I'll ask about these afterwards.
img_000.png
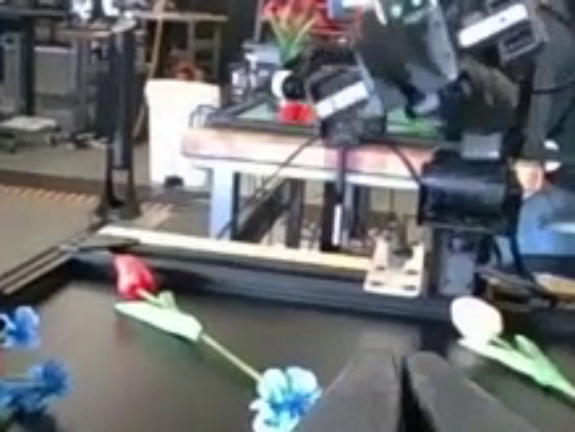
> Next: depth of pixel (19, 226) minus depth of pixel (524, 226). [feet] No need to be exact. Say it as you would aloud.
Seven feet
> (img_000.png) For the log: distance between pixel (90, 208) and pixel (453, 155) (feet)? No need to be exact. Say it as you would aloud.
Thirteen feet
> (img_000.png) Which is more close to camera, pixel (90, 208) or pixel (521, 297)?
Pixel (521, 297)
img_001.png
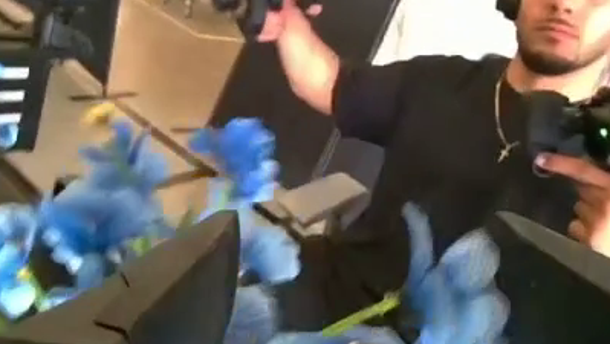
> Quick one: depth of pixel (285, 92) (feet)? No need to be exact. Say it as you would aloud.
Eight feet
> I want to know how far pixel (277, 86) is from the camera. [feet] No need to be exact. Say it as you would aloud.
Eight feet
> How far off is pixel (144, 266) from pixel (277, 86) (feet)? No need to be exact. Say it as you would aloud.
Eight feet
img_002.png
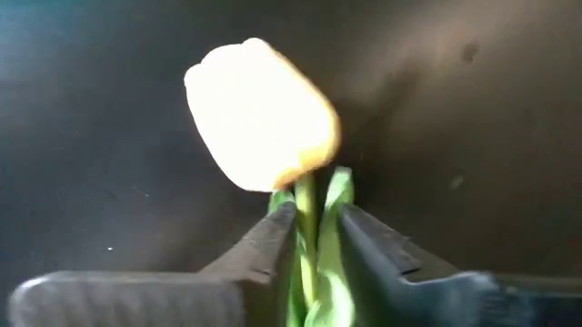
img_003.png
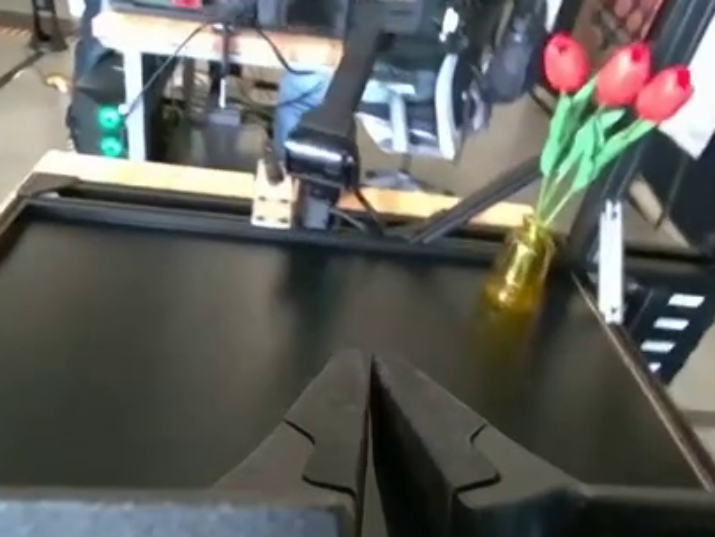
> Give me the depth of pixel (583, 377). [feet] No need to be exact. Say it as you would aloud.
Two feet
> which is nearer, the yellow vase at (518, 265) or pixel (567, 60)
Pixel (567, 60)
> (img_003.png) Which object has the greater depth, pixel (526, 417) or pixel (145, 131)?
Pixel (145, 131)
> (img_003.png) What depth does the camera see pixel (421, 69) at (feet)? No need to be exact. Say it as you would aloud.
Seven feet
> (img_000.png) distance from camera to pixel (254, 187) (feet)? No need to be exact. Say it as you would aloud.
Seven feet
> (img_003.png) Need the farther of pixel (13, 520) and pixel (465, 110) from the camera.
Pixel (465, 110)
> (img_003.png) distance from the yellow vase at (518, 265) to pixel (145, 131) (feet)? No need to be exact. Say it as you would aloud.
Five feet
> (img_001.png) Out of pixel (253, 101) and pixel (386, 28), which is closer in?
Pixel (386, 28)
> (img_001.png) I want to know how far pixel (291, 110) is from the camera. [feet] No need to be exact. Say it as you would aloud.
Eight feet
